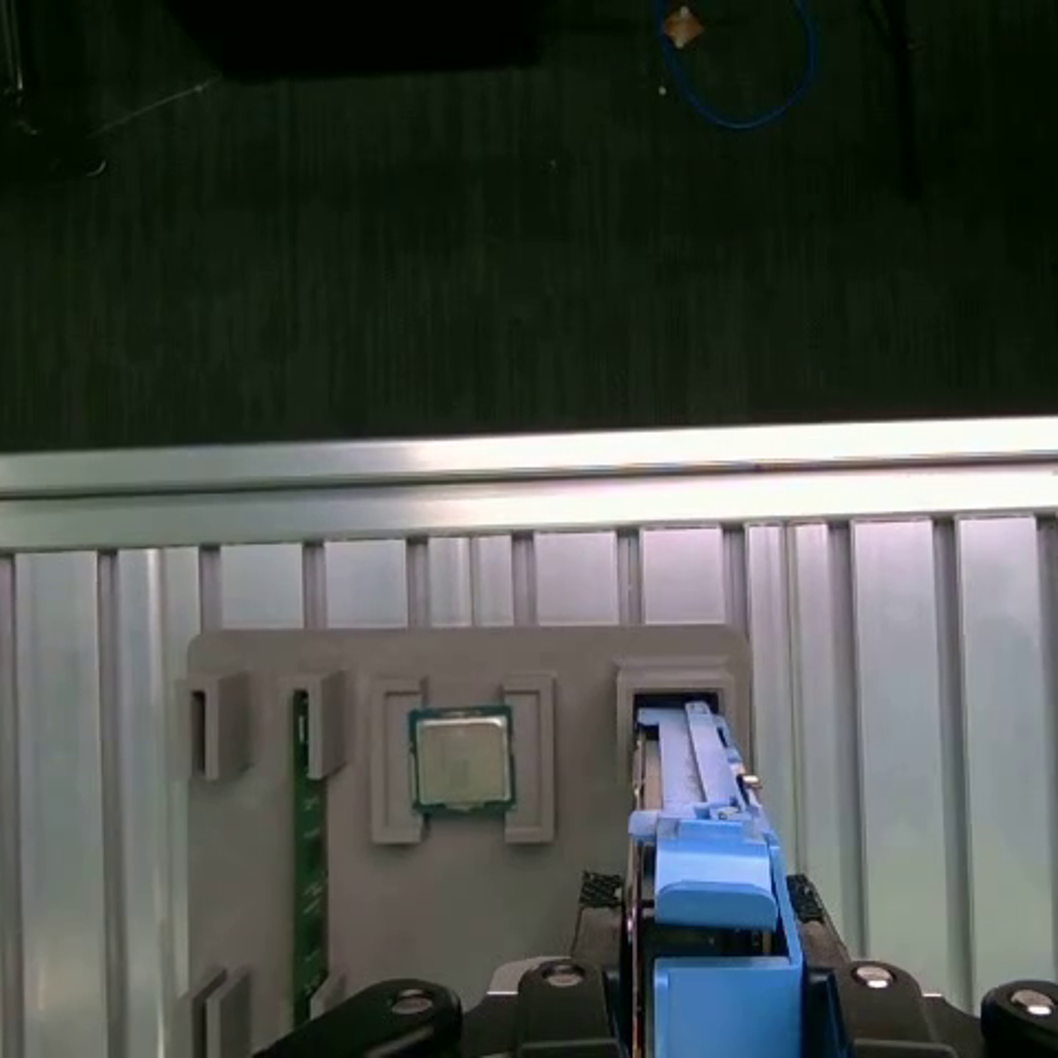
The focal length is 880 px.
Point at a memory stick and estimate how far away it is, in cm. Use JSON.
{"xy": [305, 862], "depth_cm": 30.0}
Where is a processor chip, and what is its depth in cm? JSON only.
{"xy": [463, 761], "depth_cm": 30.7}
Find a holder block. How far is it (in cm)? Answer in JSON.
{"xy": [252, 884], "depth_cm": 31.6}
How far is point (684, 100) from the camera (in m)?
1.164
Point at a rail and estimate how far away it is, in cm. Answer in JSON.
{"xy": [702, 862], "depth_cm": 13.8}
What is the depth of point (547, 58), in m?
1.162
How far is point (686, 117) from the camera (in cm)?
116.3
